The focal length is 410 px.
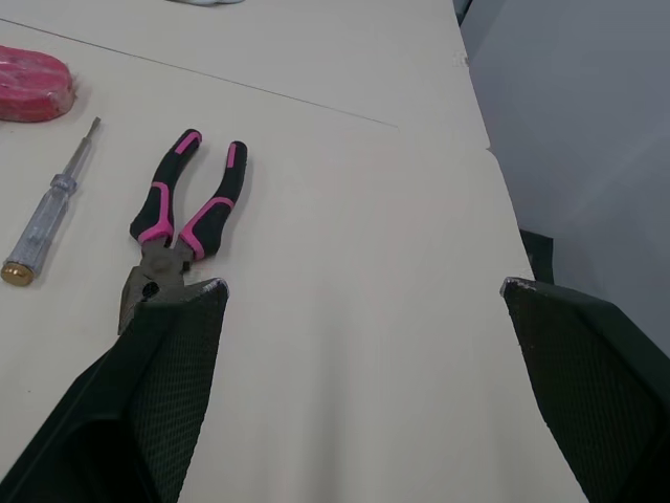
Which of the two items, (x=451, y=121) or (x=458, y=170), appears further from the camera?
(x=451, y=121)

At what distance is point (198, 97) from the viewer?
31.4cm

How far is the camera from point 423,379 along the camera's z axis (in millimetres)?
228

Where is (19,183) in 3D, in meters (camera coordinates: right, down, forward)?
(-0.180, -0.042, 0.231)

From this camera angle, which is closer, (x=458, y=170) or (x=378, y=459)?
(x=378, y=459)

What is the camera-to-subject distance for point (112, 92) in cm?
29.3

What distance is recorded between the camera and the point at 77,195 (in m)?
0.236

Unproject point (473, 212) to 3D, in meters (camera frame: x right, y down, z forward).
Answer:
(0.112, -0.036, 0.328)

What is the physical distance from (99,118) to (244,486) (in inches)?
9.72

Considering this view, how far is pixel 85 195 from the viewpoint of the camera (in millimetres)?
238

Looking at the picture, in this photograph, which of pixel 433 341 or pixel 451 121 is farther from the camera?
pixel 451 121

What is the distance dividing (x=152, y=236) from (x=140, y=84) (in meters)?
0.156

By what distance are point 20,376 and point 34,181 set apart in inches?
4.63

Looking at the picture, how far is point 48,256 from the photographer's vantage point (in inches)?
8.31

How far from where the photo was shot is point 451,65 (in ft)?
1.569

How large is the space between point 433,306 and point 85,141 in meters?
0.246

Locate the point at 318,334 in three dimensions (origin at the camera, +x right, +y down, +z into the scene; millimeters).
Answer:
(-9, 43, 226)

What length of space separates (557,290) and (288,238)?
19.1 centimetres

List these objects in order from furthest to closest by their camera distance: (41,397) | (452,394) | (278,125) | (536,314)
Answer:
1. (278,125)
2. (452,394)
3. (41,397)
4. (536,314)

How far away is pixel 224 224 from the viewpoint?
0.822 feet

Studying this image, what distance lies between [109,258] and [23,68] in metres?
0.154

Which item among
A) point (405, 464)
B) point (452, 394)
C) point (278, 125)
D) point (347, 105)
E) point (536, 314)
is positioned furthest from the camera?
point (347, 105)

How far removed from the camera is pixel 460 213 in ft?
1.055
